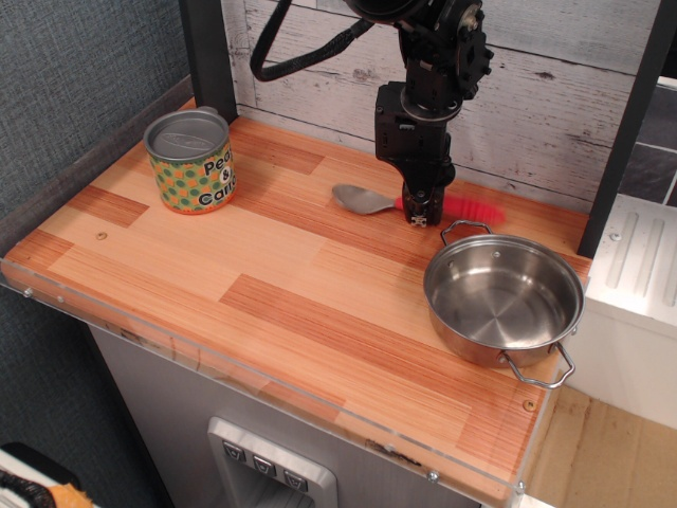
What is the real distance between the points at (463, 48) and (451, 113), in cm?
5.4
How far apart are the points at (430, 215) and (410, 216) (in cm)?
1.4
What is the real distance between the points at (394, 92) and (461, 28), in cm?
8.1
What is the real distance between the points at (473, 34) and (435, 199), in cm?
12.3
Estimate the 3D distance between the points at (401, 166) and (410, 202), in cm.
2.9
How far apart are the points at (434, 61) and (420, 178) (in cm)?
8.2
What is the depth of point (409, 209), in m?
0.463
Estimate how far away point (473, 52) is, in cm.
37.8
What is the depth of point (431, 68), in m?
0.382
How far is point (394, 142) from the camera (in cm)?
43.5
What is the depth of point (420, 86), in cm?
39.9
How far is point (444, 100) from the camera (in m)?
0.397
